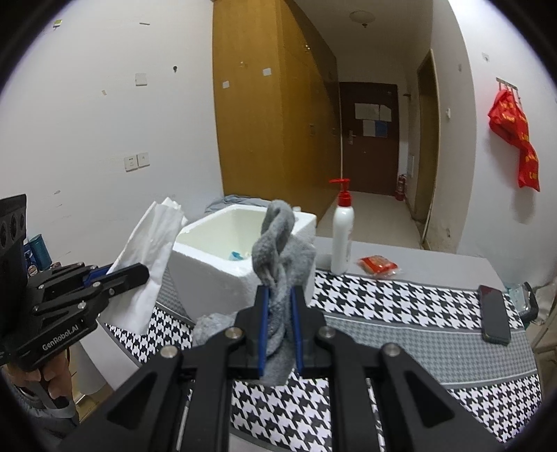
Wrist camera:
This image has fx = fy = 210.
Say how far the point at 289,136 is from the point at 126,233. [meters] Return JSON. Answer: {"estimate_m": 1.281}
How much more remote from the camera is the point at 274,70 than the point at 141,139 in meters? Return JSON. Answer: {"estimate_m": 0.177}
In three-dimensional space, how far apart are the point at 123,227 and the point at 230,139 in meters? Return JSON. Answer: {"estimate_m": 1.033}
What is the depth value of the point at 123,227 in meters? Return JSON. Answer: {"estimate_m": 0.983}
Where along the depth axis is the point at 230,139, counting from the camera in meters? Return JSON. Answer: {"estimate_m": 1.530}
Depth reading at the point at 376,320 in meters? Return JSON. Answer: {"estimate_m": 0.317}
